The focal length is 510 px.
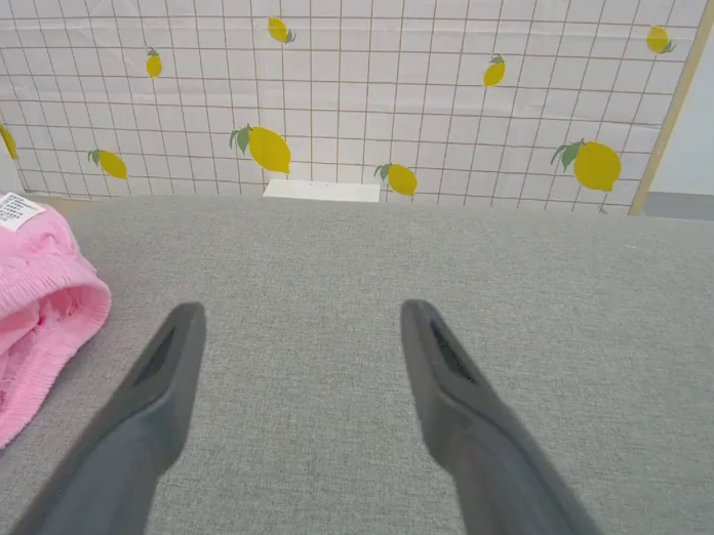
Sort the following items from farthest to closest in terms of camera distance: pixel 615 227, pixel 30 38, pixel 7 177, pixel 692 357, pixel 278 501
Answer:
pixel 7 177 > pixel 30 38 > pixel 615 227 > pixel 692 357 > pixel 278 501

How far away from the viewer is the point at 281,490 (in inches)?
8.63

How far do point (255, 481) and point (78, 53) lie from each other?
924 mm

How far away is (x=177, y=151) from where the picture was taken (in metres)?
0.958

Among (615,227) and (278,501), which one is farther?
(615,227)

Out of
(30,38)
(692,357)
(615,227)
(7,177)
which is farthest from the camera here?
(7,177)

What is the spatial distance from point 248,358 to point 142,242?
0.174 metres

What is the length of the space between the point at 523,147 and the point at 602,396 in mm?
729

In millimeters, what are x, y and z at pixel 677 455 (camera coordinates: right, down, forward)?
(147, 87, 248)

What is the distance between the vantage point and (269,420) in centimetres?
24.8

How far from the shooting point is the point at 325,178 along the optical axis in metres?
0.979

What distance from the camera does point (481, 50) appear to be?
841 millimetres

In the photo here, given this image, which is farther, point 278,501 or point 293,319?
point 293,319

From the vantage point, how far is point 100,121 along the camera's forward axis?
0.928m

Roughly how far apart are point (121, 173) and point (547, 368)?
0.956 metres

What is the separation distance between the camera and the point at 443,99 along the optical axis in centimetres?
88.8

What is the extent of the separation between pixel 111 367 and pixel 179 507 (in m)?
0.103

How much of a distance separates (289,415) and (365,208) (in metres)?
0.255

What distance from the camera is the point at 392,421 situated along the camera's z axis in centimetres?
25.2

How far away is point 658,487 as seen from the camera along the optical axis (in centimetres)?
23.4

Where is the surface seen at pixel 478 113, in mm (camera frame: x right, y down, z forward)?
(203, -264, 898)

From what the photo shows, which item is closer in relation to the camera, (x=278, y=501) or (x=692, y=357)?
(x=278, y=501)

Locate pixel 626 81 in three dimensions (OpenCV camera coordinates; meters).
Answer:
(0.423, -0.296, 0.861)
